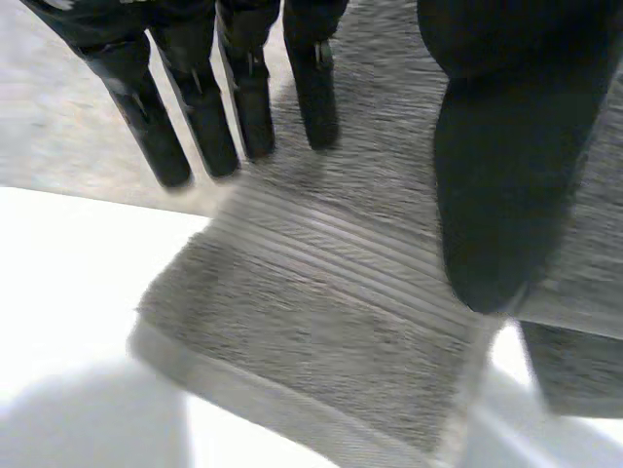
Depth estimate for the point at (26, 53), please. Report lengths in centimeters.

about 54.3 centimeters

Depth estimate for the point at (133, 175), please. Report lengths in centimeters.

about 63.2 centimeters

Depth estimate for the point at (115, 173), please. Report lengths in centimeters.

about 62.1 centimeters

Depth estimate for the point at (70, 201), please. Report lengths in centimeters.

about 58.6 centimeters

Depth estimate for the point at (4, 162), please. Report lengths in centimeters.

about 56.3 centimeters

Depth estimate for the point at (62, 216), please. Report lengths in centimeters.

about 52.7 centimeters

